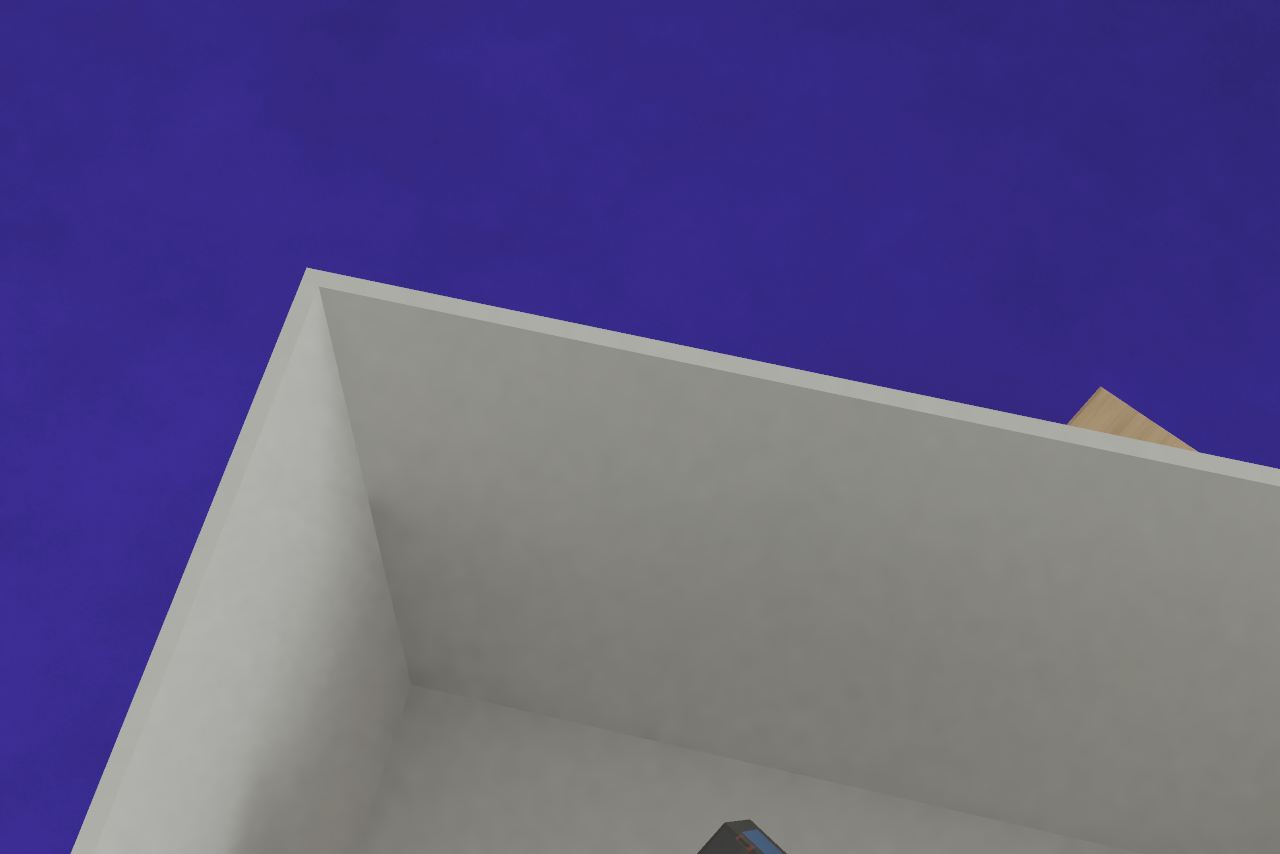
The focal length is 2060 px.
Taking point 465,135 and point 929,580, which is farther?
point 465,135

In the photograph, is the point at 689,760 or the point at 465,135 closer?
the point at 689,760

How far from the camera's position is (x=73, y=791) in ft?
2.054

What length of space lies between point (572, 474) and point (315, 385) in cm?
6.9

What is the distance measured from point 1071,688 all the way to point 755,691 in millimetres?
94

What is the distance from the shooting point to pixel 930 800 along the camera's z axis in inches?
24.35

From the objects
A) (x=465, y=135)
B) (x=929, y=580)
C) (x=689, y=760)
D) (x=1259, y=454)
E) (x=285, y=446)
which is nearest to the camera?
(x=285, y=446)

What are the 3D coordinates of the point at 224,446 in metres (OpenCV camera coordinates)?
(-0.139, 0.007, 0.688)

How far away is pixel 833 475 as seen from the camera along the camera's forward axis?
47.0cm

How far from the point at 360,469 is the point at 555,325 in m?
0.097

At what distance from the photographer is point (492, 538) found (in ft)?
1.772

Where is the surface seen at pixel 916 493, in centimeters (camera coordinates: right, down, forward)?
(6.3, 1.5, 46.8)

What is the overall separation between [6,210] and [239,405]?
0.123 m

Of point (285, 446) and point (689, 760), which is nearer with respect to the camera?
point (285, 446)

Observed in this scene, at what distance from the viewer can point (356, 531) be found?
534 mm

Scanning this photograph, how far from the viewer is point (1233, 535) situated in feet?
1.476

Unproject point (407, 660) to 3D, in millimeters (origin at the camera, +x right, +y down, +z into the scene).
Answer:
(-71, 71, 625)

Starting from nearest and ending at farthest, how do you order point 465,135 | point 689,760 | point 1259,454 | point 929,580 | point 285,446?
1. point 285,446
2. point 929,580
3. point 689,760
4. point 1259,454
5. point 465,135

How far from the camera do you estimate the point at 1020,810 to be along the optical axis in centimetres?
60.8

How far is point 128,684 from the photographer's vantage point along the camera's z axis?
644 mm

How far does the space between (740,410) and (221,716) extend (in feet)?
0.434

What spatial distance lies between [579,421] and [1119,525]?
0.408ft

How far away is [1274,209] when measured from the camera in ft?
2.427
